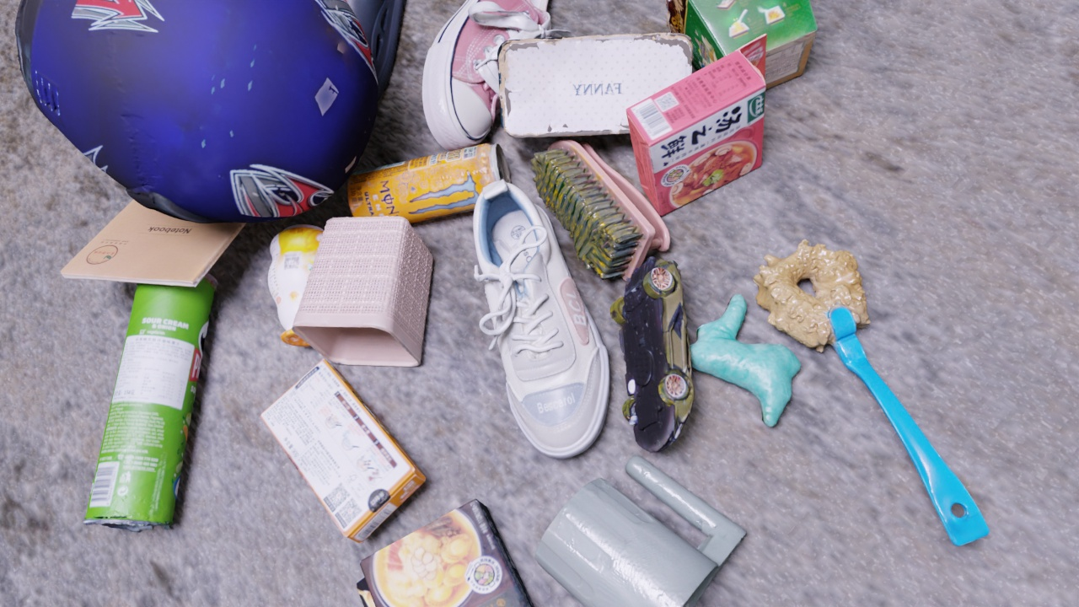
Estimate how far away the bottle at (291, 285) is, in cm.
71.2
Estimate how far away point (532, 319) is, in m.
0.591
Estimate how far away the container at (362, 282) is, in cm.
68.2
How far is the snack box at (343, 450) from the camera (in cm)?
65.2
